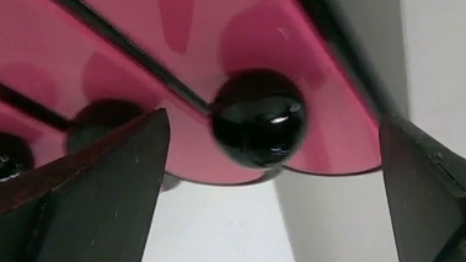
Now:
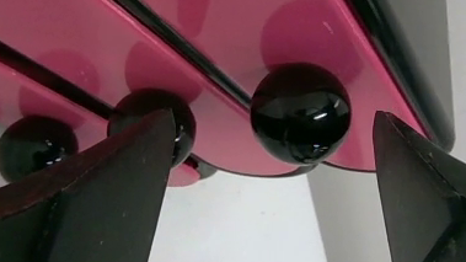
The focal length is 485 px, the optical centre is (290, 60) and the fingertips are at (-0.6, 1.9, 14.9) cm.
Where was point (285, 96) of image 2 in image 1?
[243, 102]
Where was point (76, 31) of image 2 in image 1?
[29, 42]
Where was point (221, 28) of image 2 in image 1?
[179, 37]
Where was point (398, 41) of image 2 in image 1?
[354, 46]
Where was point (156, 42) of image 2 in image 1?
[113, 52]
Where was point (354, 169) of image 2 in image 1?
[322, 173]
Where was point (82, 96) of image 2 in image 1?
[39, 109]
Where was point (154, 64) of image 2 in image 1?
[112, 74]
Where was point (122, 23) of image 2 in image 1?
[77, 34]
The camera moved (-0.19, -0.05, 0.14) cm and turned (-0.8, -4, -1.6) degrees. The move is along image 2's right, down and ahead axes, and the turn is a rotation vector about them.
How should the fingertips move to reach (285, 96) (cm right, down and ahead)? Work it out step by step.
Same point in image 1: (243, 102)
Lens distortion: small
Without the rotation = (243, 102) rotated by (0.8, 4, 1.6) degrees = (276, 94)
Shift in x = 276 - 285 = -9 px, too small to triangulate
Depth by eye ≈ 13.5 cm
Right of the camera = (x - centre x) * depth / focal length = (285 - 290) * 13.5 / 485 = -0.1 cm
Down from the camera = (y - centre y) * depth / focal length = (96 - 60) * 13.5 / 485 = 1.0 cm
Offset = (right, down, depth) - fingertips = (-0.1, 1.0, 13.5) - (-0.6, 1.9, 14.9) = (0.5, -0.9, -1.4) cm
Between the fingers? maybe
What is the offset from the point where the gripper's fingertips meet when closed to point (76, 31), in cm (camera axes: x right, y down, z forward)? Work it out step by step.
Same point in image 1: (29, 42)
Lens distortion: small
Without the rotation = (29, 42) rotated by (0.8, 4, 1.6) degrees = (72, 29)
Shift in x = 72 - 76 = -4 px, too small to triangulate
Depth by eye ≈ 14.0 cm
Right of the camera = (x - centre x) * depth / focal length = (76 - 290) * 14.0 / 485 = -6.2 cm
Down from the camera = (y - centre y) * depth / focal length = (31 - 60) * 14.0 / 485 = -0.8 cm
Offset = (right, down, depth) - fingertips = (-6.2, -0.8, 14.0) - (-0.6, 1.9, 14.9) = (-5.6, -2.7, -0.9) cm
Between the fingers? no
